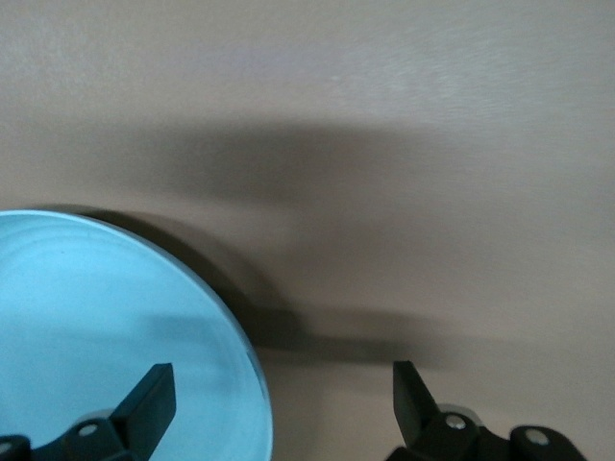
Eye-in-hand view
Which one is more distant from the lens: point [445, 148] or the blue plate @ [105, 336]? The blue plate @ [105, 336] is further.
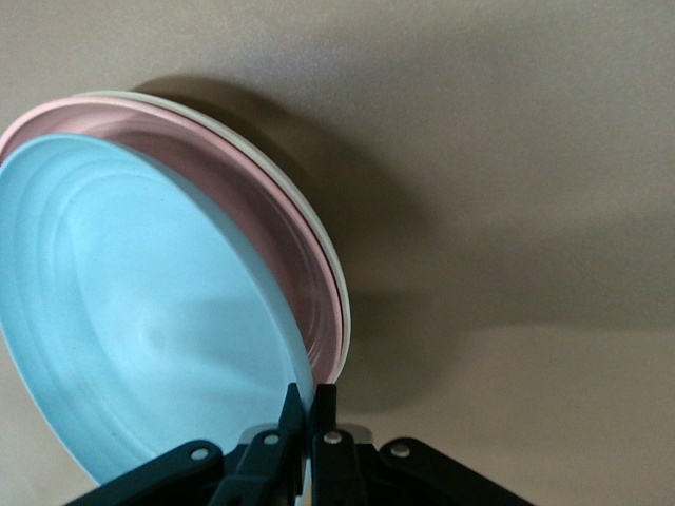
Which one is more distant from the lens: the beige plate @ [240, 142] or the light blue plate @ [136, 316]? The light blue plate is further.
